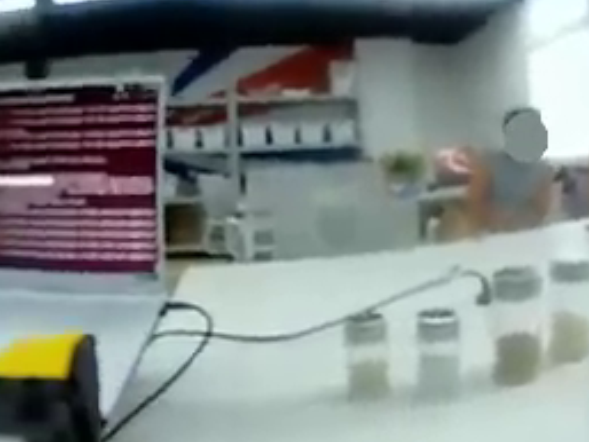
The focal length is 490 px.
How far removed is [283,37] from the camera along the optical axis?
5469 millimetres

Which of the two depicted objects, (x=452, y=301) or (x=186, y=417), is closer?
(x=186, y=417)

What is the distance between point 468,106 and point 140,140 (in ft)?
18.47

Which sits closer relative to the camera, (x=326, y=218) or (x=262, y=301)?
(x=262, y=301)

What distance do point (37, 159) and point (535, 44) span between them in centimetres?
456.3

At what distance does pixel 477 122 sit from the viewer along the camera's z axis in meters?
5.39

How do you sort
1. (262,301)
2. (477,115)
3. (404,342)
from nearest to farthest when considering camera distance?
(404,342) < (262,301) < (477,115)

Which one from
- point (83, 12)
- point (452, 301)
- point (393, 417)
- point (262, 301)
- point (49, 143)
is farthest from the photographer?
point (83, 12)

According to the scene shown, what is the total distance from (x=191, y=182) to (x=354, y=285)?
15.058ft

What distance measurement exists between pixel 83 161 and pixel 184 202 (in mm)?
4766

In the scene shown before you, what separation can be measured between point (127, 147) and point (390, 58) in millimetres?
5470

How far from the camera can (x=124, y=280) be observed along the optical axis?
49.3 centimetres

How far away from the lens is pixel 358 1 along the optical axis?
4.89 metres

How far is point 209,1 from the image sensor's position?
4.69m

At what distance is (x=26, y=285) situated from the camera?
18.92 inches

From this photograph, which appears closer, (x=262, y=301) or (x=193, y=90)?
(x=262, y=301)

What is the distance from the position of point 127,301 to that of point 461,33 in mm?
5881

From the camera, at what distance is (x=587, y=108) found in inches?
129.45

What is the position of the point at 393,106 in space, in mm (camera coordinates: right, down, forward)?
(1164, -1347, 5450)

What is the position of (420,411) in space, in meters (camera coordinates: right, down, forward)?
(0.122, 0.201, 0.454)

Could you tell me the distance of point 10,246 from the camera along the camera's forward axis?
486 mm

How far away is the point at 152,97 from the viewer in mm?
522

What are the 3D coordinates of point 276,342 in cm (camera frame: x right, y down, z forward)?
(-3.0, 18.2, 70.0)
